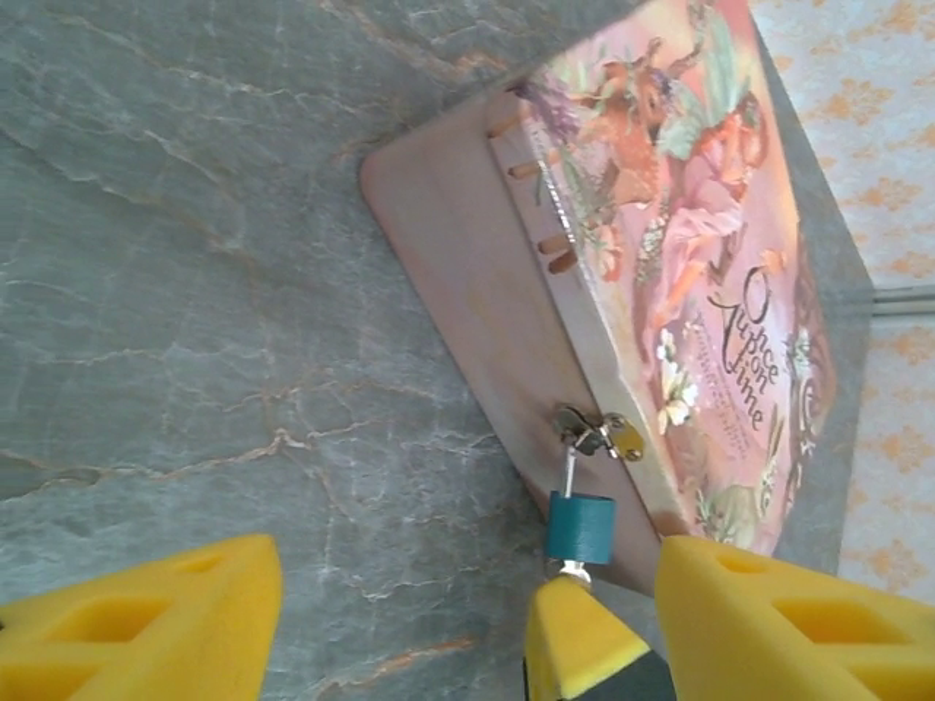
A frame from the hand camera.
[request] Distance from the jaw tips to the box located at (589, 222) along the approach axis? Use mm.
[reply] 105 millimeters
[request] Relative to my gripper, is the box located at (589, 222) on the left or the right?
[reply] Right
